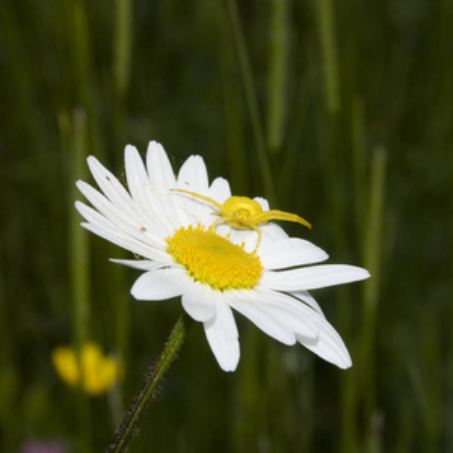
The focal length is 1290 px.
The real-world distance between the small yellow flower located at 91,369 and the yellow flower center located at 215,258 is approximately 0.12 meters.
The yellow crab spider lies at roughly 0.19 meters from the camera.
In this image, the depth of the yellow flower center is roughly 0.18 meters.
